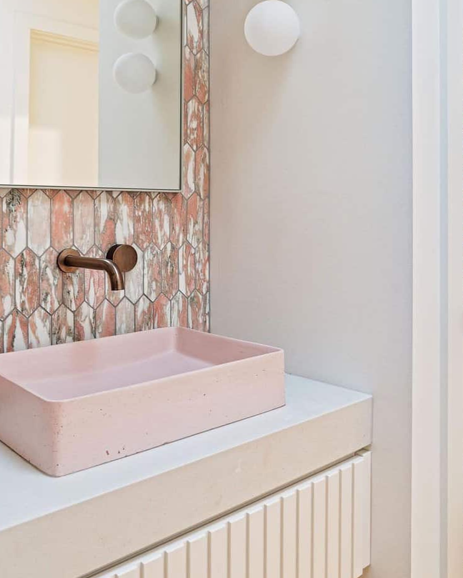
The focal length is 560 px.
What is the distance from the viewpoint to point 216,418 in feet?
3.53

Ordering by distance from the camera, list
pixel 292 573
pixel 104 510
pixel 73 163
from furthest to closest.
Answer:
pixel 73 163
pixel 292 573
pixel 104 510

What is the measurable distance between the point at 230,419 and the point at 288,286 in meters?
0.46

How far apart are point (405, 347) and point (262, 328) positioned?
1.45 ft

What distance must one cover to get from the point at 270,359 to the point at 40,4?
3.03 feet

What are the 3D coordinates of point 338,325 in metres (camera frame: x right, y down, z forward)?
(0.25, 0.09, 1.33)

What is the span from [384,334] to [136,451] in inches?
23.4

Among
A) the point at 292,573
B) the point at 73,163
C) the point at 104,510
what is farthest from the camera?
the point at 73,163

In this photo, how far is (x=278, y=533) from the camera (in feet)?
3.54

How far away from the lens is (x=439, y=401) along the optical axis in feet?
4.02

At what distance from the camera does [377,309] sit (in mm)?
1246

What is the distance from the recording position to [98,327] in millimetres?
1423

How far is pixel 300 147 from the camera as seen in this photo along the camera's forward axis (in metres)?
1.39

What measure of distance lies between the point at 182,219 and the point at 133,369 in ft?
1.49

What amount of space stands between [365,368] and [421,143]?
0.51 metres

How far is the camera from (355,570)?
1255 mm

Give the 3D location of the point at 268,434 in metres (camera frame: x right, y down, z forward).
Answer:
(0.07, 0.27, 1.05)

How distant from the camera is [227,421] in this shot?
1.10 m

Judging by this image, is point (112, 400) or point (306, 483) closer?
point (112, 400)

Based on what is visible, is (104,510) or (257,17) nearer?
(104,510)

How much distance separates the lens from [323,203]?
4.43 ft

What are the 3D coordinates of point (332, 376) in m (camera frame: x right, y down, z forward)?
(0.24, 0.21, 1.35)
